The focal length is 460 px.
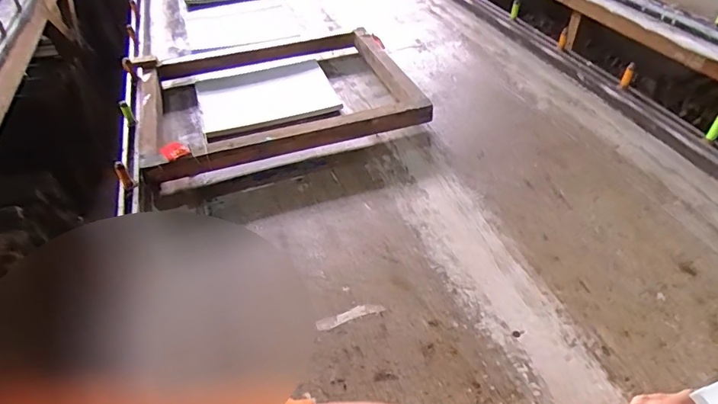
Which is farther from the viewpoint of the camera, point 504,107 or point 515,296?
point 504,107

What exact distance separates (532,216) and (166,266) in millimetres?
527

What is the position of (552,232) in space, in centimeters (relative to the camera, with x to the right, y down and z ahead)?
(27.2, 4.2, 65.3)

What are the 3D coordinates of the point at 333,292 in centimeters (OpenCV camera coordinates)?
(-3.3, 11.5, 59.4)

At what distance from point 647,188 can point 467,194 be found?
276 mm

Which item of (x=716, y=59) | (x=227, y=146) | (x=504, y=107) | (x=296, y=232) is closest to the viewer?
(x=296, y=232)

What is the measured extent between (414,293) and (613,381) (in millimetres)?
233

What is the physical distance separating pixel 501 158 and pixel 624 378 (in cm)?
38.0

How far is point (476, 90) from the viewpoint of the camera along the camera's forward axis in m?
0.957

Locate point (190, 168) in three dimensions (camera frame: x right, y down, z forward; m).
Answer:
(-0.275, -0.055, 0.759)

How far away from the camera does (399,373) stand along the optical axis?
20.27 inches

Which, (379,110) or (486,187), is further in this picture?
(379,110)

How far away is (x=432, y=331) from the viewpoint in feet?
1.793

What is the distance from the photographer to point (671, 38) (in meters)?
1.136

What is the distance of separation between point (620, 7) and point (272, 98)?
39.74 inches

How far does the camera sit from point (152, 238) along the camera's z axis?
0.686m

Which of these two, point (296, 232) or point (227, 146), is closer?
point (296, 232)

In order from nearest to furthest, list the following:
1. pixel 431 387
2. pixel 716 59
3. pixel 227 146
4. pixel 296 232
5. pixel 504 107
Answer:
pixel 431 387 → pixel 296 232 → pixel 227 146 → pixel 504 107 → pixel 716 59

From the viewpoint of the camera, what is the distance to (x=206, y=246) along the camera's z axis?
2.211 ft

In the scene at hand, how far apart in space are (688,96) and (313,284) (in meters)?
1.701

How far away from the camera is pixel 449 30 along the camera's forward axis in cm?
118.7

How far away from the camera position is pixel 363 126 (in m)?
0.818

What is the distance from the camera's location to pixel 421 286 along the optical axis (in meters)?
0.596
